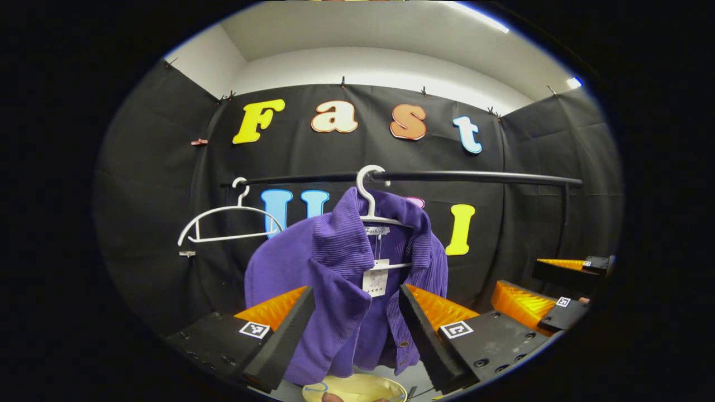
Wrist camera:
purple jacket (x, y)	(335,290)
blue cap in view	False.
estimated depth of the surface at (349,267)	241 mm.
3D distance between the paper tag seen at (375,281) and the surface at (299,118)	880 mm.
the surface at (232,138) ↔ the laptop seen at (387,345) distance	Not in the image.
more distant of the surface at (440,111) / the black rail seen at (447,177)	The surface at (440,111).
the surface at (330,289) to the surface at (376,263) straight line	105 mm.
